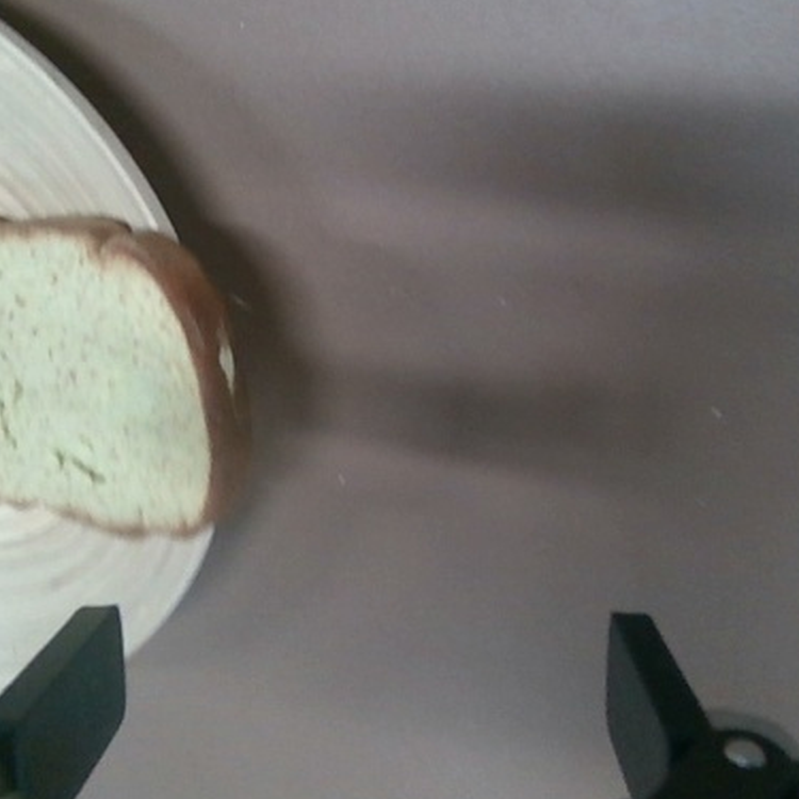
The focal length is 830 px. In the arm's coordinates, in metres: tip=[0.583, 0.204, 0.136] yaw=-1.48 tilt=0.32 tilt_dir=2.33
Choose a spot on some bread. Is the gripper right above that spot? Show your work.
Bread: at (77, 329)
Spot straight below the gripper: (491, 384)
Gap right in the image ~ -0.130 m
Gap up in the image ~ 0.026 m
Image right, in the arm's axes = (cos(yaw), sin(yaw)) = (cos(-1.48), sin(-1.48)) = (0.091, -0.996)
Image up, in the arm's axes = (-sin(yaw), cos(yaw)) = (0.996, 0.091)
Move = gap right * image right + gap up * image up = -0.130 * (0.091, -0.996) + 0.026 * (0.996, 0.091) = (0.014, 0.132) m
Target = tip + move = (0.583, 0.204) + (0.014, 0.132) = (0.597, 0.336) m
Length of the move = sqrt(0.014**2 + 0.132**2) = 0.133 m
Lined up (within 0.02 m)? 0.133 >= 0.02, so no
